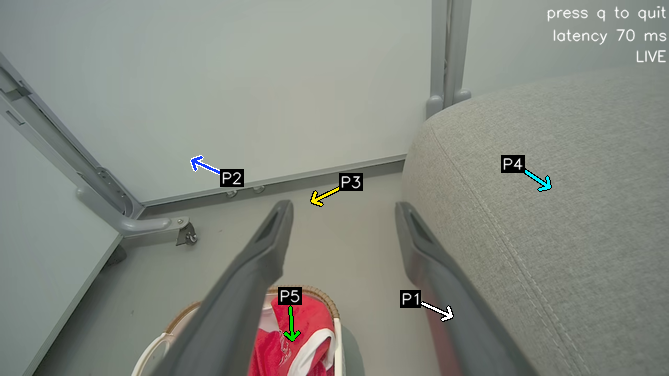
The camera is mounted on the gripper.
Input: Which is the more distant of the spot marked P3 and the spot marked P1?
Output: spot marked P3
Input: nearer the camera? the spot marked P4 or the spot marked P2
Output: spot marked P4
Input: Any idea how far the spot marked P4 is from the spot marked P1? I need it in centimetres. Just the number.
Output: 22.6
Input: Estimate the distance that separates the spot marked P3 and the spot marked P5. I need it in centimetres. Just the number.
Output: 46.2
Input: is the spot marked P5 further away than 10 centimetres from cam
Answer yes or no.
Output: Yes.
